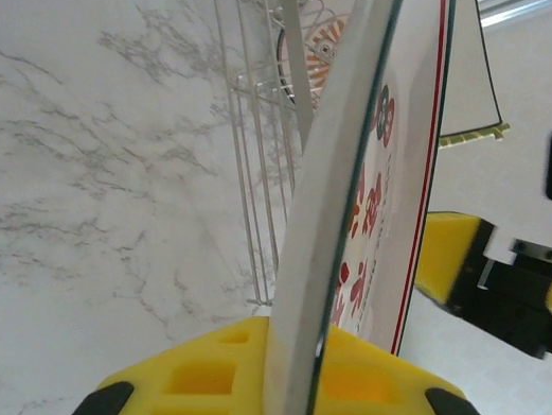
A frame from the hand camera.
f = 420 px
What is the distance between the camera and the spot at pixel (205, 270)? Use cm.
34.5 centimetres

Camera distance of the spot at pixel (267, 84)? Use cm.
47.9 centimetres

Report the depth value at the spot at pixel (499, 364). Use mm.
714 millimetres

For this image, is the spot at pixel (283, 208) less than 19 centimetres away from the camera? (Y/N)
N

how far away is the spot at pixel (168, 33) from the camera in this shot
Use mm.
351 millimetres

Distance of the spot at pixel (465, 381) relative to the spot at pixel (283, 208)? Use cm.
53.3 centimetres

